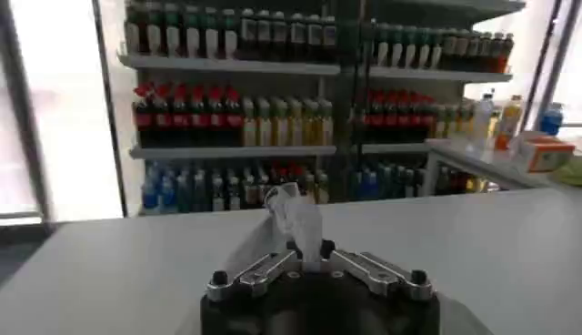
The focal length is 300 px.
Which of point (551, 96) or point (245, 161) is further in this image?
point (551, 96)

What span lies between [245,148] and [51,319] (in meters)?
1.012

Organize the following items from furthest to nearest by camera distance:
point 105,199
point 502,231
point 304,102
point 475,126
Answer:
point 105,199 → point 304,102 → point 475,126 → point 502,231

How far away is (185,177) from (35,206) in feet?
3.811

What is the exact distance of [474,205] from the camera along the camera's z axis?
2.246ft

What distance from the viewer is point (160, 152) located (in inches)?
48.42

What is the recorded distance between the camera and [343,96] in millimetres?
1344

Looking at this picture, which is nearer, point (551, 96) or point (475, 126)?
point (475, 126)

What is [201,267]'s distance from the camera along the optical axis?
433mm

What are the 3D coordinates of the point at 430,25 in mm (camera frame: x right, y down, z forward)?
(791, -834, 1698)

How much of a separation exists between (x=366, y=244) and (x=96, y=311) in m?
0.391

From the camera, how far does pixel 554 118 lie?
1096mm

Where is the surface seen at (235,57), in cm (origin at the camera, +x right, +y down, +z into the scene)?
(-23.6, -47.9, 126.4)

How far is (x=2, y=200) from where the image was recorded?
1752 millimetres

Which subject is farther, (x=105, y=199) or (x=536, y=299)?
(x=105, y=199)

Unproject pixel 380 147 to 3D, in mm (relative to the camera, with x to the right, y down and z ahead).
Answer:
(432, -114, 1463)

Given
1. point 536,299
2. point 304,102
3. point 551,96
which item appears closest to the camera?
point 536,299

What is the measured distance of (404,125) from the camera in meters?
1.502

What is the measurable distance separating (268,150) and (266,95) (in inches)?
16.69

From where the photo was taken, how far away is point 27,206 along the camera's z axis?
70.35 inches

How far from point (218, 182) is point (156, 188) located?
10.55 inches

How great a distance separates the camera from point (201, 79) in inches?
58.72

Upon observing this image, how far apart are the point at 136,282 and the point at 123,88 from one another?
3.624 feet
